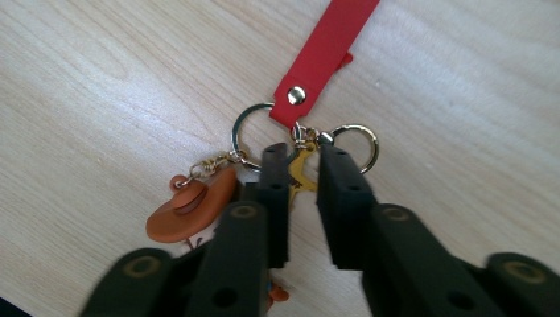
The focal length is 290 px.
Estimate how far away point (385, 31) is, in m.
0.118
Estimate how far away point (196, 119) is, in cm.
12.8
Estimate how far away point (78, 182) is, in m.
0.135
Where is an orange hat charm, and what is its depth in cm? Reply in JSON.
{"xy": [188, 211], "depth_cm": 9.5}
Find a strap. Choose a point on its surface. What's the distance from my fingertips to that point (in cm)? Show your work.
Where the fingertips would meet: pixel (302, 175), depth ≈ 11.2 cm
Strap: pixel (322, 53), depth ≈ 11.8 cm
Ahead = object depth - fingertip depth = 11.8 - 11.2 = 0.6 cm
Right of the fingertips ≈ 0.9 cm
Down from the fingertips ≈ -5.0 cm
Total distance = √(ahead² + right² + down²) = √(0.6² + 0.9² + (-5.0)²) = 5.1 cm
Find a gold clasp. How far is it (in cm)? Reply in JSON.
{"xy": [301, 169], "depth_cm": 11.3}
